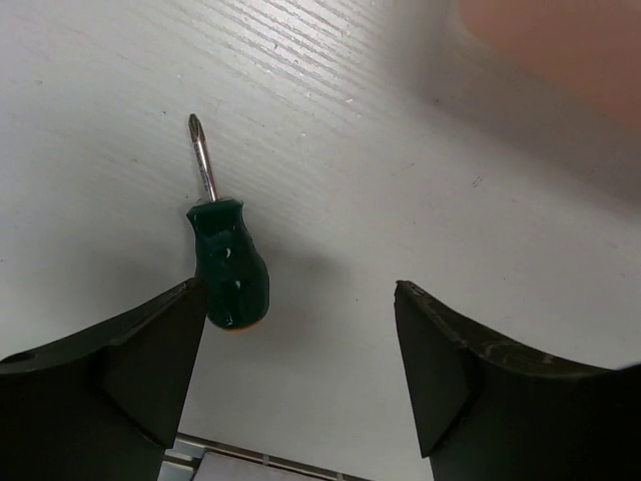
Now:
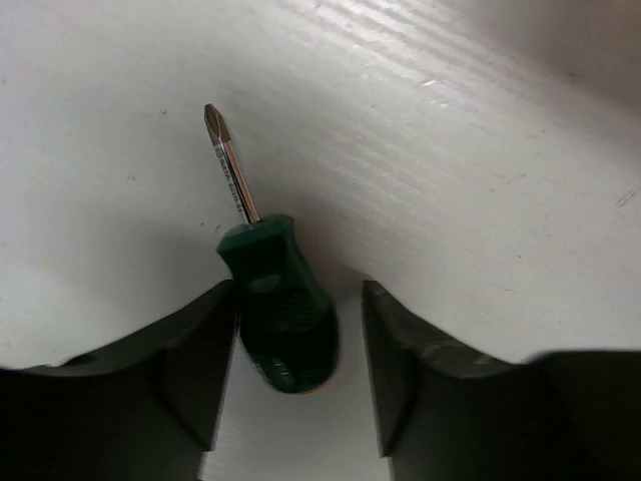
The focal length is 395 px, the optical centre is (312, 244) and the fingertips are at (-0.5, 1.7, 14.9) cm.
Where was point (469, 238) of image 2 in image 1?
[378, 210]
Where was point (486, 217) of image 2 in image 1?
[389, 194]
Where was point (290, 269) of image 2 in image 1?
[238, 235]
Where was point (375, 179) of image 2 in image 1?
[311, 167]
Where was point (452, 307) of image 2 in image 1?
[370, 263]
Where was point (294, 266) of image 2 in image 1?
[241, 233]
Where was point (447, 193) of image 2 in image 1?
[362, 177]
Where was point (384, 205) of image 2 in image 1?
[316, 187]
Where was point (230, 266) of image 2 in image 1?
[195, 228]
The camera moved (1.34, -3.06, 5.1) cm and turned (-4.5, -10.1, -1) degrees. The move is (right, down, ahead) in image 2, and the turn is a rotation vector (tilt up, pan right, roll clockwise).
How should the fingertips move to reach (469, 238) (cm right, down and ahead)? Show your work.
Same point in image 1: (378, 210)
Lens distortion: small
Without the rotation = (378, 210) rotated by (4.5, 10.1, 1) degrees = (455, 178)
Shift in y = 178 - 238 = -60 px
Pixels from centre = 178 - 244 = -66 px
Depth = (focal length * move down - pixels from centre * move ahead) / shift = (395 * (-3.06) - (-66) * 5.1) / (-60) = (-1208.7 - (-336.6)) / (-60) = -872.1 / (-60) = 14.5 cm
Right of the camera = (x - centre x) * depth / focal length = (469 - 312) * 14.5 / 395 = 5.8 cm
Down from the camera = (y - centre y) * depth / focal length = (238 - 244) * 14.5 / 395 = -0.2 cm
Offset = (right, down, depth) - fingertips = (5.8, -0.2, 14.5) - (-0.5, 1.7, 14.9) = (6.3, -1.9, -0.4) cm
Would the fingertips close on that exact spot? no
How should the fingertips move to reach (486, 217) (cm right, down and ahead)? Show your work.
Same point in image 1: (389, 194)
Lens distortion: small
Without the rotation = (389, 194) rotated by (4.5, 10.1, 1) degrees = (468, 161)
Shift in y = 161 - 217 = -56 px
Pixels from centre = 161 - 244 = -83 px
Depth = (focal length * move down - pixels from centre * move ahead) / shift = (395 * (-3.06) - (-83) * 5.1) / (-56) = (-1208.7 - (-423.3)) / (-56) = -785.4 / (-56) = 14.0 cm
Right of the camera = (x - centre x) * depth / focal length = (486 - 312) * 14.0 / 395 = 6.2 cm
Down from the camera = (y - centre y) * depth / focal length = (217 - 244) * 14.0 / 395 = -1.0 cm
Offset = (right, down, depth) - fingertips = (6.2, -1.0, 14.0) - (-0.5, 1.7, 14.9) = (6.7, -2.7, -0.9) cm
Would the fingertips close on that exact spot? no
